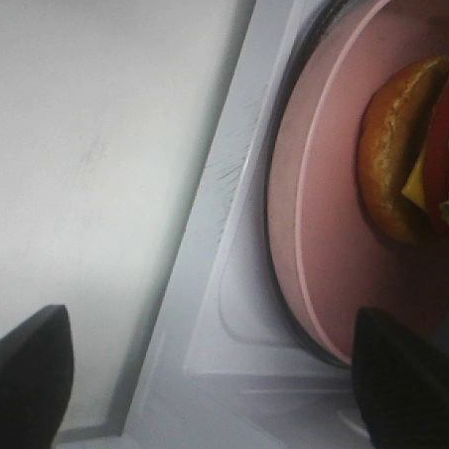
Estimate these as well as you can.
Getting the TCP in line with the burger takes 4.5 in to the right and 0.5 in up.
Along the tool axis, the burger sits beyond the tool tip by 5.3 in.
